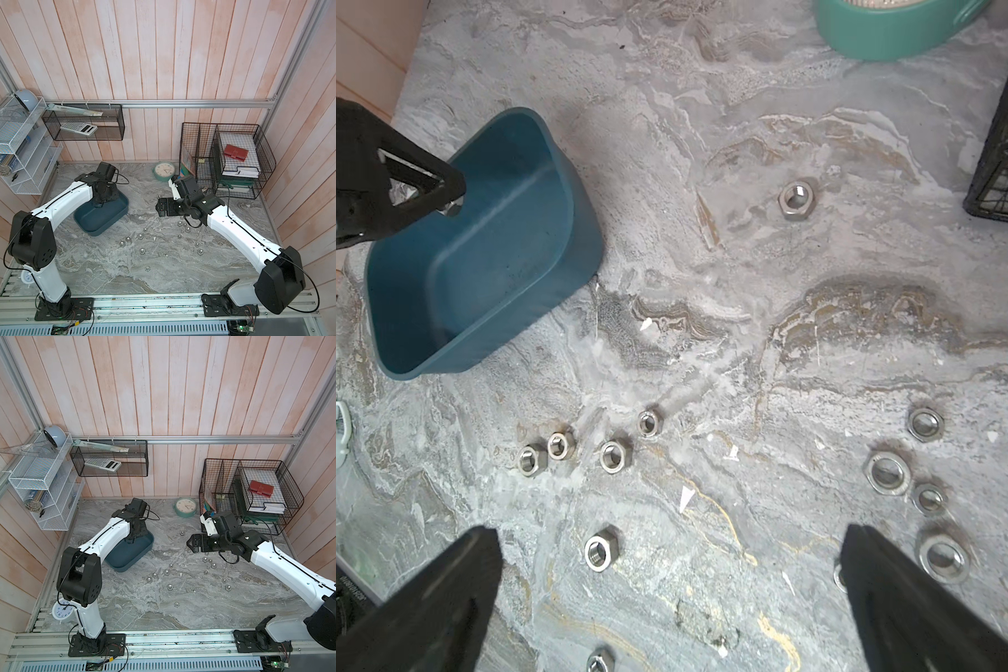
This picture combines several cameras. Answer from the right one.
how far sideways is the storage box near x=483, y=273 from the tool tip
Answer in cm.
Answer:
left by 21.0 centimeters
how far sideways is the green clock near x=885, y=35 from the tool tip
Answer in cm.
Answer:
right by 14.6 centimeters
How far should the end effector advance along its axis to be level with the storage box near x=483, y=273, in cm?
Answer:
32.7 centimeters
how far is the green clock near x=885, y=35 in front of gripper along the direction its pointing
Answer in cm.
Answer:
26.0 centimeters
